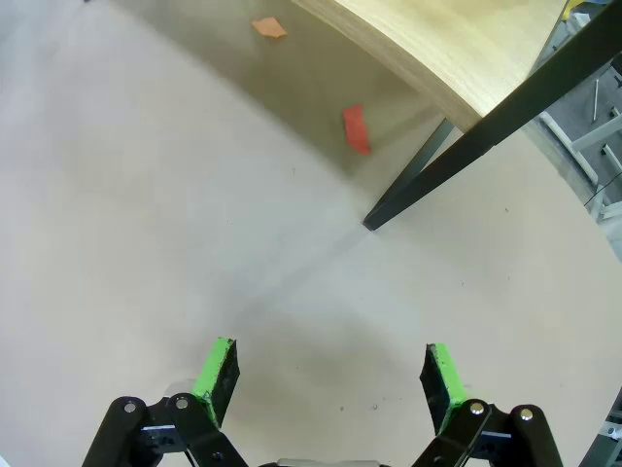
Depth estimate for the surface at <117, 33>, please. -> Roughly 0.269 m.
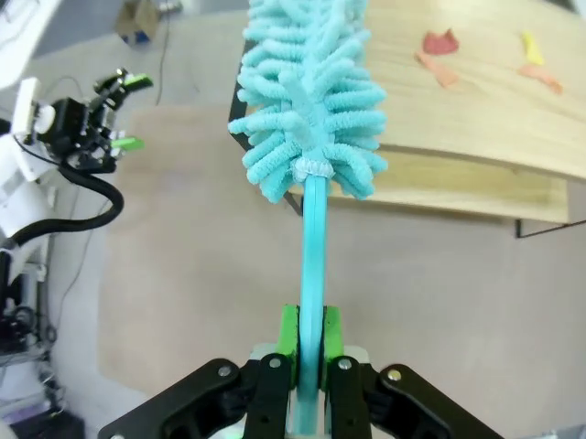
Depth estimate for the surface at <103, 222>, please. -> Roughly 0.475 m.
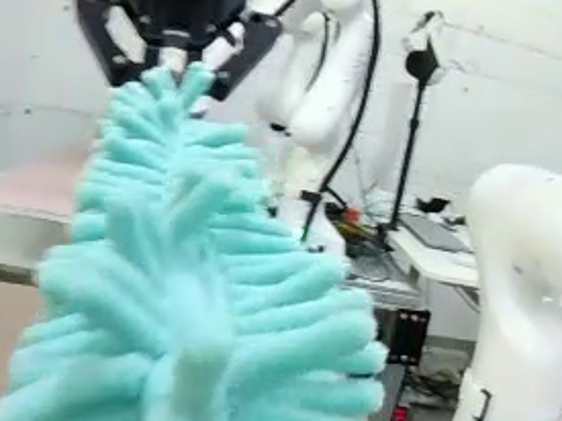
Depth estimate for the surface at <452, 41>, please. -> Roughly 3.447 m.
